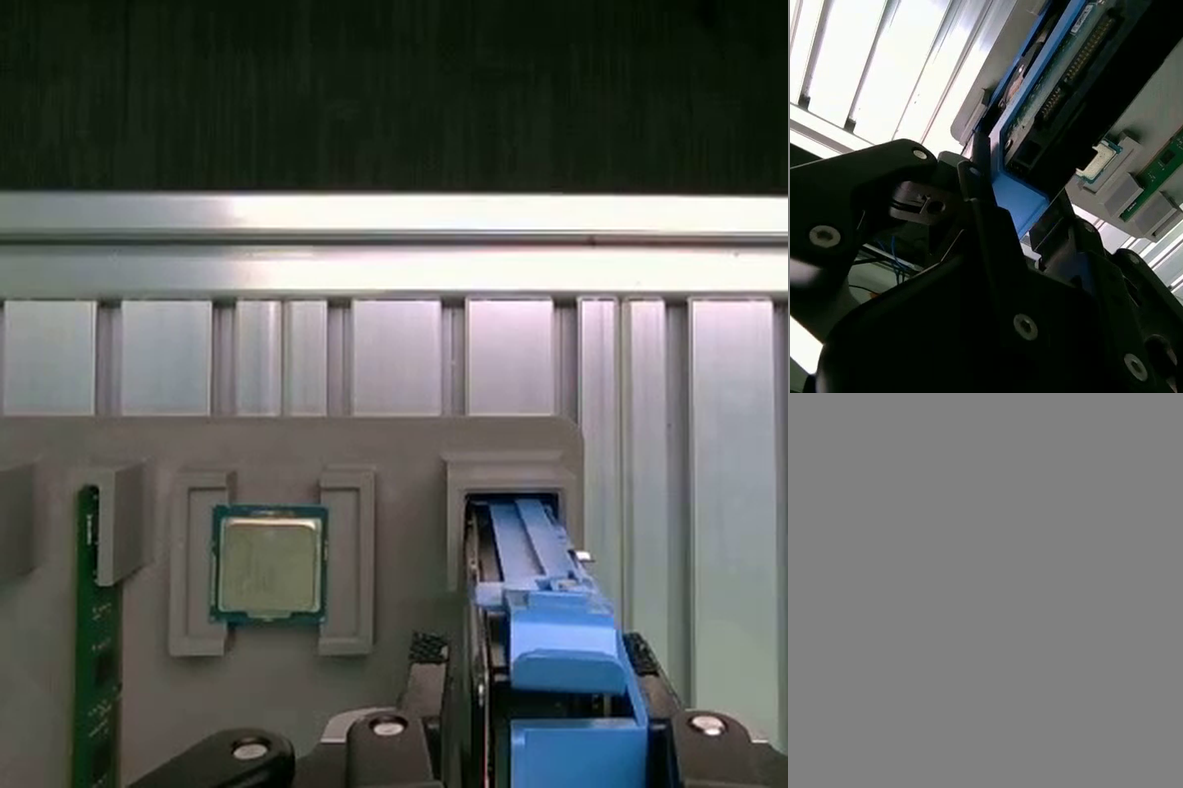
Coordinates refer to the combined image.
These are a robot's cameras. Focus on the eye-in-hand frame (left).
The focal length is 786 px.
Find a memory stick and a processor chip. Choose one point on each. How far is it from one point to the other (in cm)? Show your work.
Memory stick: pixel (98, 672), depth ≈ 24.1 cm
Processor chip: pixel (265, 565), depth ≈ 24.8 cm
Offset across the image ≈ 6.0 cm
Depth offset = 24.8 - 24.1 = 0.7 cm
Total distance = √(offset across the image² + depth offset²) = √(6.0² + 0.7²) = 6.0 cm
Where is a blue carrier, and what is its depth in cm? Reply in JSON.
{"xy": [556, 641], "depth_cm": 12.8}
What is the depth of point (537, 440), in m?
0.268
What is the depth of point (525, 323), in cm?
27.7
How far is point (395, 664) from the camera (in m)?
0.259
